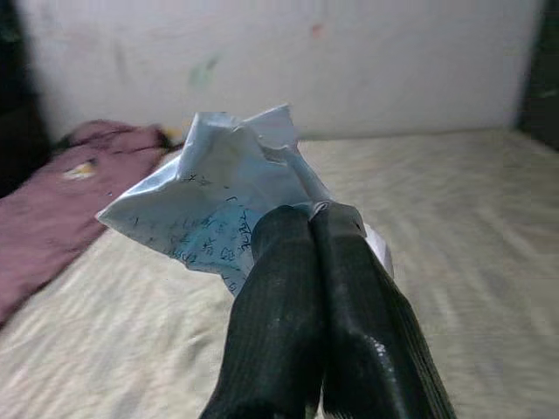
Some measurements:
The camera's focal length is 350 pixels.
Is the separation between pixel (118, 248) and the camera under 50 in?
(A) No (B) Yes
B
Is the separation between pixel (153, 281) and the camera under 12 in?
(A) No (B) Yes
A
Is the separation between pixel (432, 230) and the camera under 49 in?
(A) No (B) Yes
B
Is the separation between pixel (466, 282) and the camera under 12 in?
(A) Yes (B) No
B
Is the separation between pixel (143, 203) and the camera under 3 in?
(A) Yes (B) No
B
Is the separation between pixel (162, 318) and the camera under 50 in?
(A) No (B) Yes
B
